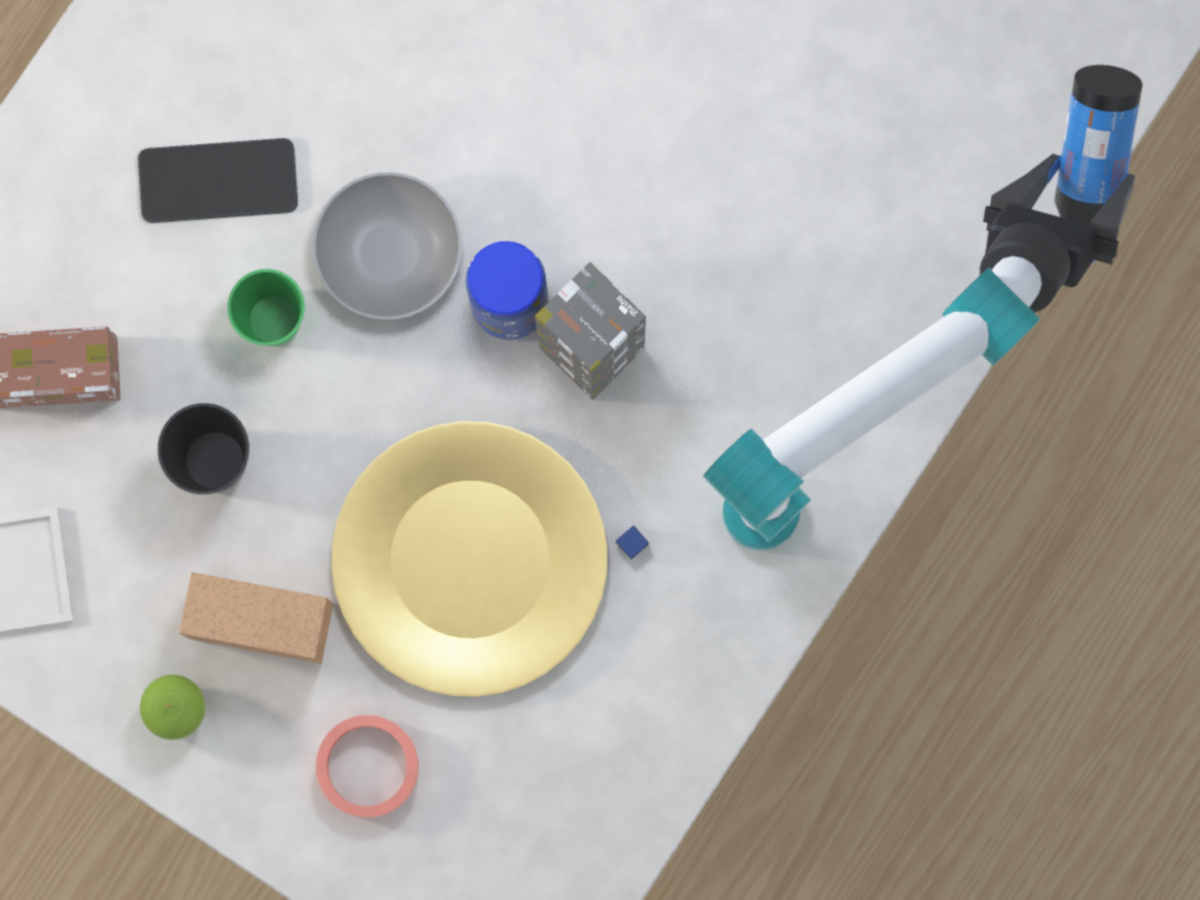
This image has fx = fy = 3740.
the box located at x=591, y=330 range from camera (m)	3.40
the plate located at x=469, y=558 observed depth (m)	3.58
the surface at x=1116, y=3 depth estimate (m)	3.64
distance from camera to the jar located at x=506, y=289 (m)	3.46
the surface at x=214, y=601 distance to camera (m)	3.50
